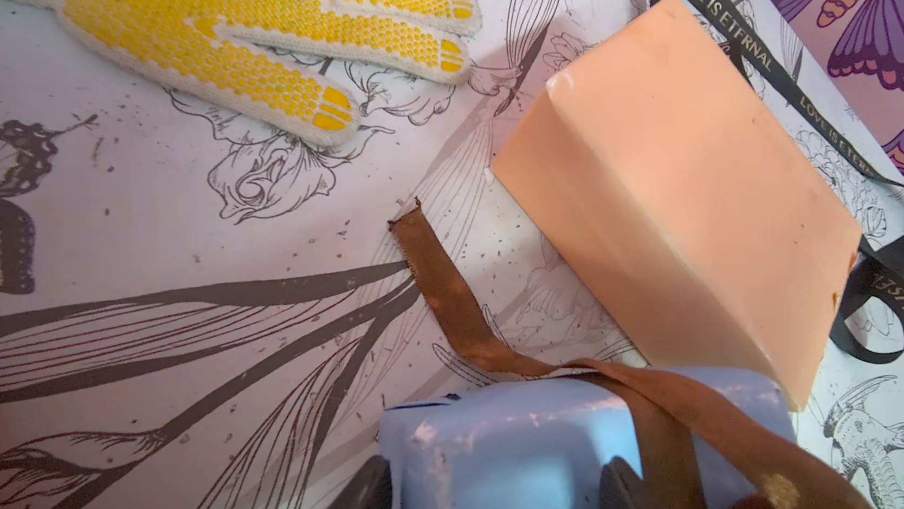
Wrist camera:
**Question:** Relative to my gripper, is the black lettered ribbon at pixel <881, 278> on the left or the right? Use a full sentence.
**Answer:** For alignment with the black lettered ribbon at pixel <881, 278>, the direction of travel is right.

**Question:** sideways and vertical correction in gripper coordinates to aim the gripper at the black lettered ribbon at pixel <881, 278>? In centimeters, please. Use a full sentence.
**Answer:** In the tool frame, pointing the fingers straight at the black lettered ribbon at pixel <881, 278> calls for a shift of 30.7 cm to the right and 4.8 cm down.

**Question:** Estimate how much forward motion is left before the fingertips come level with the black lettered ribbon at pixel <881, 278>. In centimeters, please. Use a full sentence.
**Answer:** Along where the gripper points, the separation between its tips and the black lettered ribbon at pixel <881, 278> is 19.4 cm.

